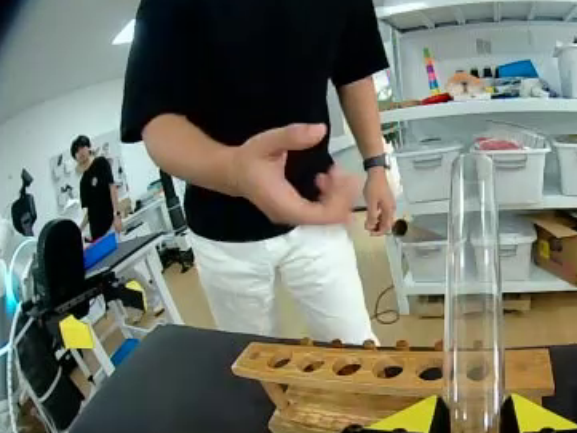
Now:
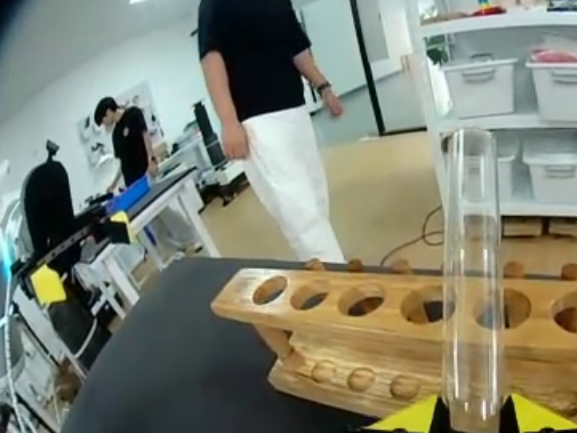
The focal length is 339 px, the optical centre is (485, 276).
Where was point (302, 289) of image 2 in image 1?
[303, 359]
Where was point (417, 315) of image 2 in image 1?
[383, 374]
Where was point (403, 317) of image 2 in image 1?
[374, 375]
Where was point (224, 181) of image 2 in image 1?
[184, 247]
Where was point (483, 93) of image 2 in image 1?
[431, 179]
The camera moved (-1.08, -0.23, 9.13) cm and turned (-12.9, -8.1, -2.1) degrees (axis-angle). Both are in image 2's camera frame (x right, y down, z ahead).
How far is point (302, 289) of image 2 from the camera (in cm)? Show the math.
In image 1: (303, 359)
Lens distortion: too large to triangulate
Depth ≈ 14.9 cm
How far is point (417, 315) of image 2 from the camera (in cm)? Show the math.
In image 1: (383, 374)
Lens distortion: too large to triangulate
Depth ≈ 13.7 cm
